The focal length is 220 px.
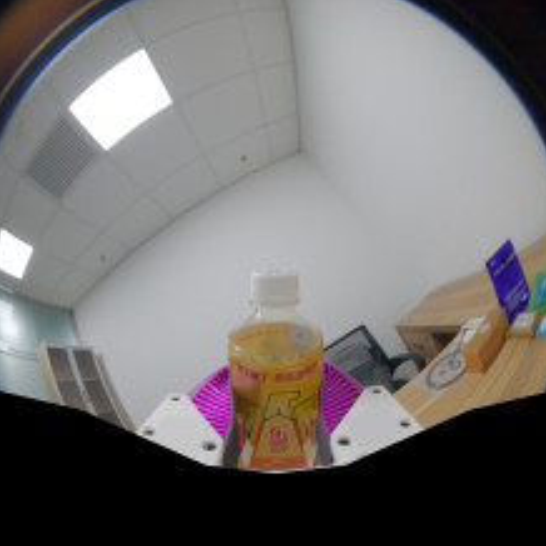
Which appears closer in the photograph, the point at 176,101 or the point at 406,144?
the point at 406,144

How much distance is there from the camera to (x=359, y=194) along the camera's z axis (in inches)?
63.91

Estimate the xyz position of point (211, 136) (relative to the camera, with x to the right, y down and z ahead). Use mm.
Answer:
(-481, -1061, 1411)

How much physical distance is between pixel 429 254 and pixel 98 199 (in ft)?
8.109

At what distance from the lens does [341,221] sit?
182.1 centimetres

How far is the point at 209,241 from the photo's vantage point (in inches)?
75.02

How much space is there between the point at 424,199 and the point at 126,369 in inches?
112.78

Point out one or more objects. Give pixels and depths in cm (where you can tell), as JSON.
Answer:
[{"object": "wooden desk", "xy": [454, 316], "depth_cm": 64.5}, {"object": "clear bottle", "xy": [274, 371]}, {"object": "purple-blue box", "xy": [514, 276]}]

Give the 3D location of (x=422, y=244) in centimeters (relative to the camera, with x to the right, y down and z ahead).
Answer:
(102.0, -20.0, 123.8)

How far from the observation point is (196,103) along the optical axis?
42.21 inches

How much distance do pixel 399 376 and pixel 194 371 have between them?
68.93 inches

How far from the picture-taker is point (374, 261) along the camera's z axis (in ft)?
5.582

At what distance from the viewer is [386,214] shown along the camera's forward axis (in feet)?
4.751

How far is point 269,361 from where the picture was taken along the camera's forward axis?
0.090 metres

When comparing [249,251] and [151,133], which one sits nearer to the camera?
[151,133]

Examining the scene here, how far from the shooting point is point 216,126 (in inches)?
53.00

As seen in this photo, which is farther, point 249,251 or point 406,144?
point 249,251

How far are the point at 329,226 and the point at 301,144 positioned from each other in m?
0.946
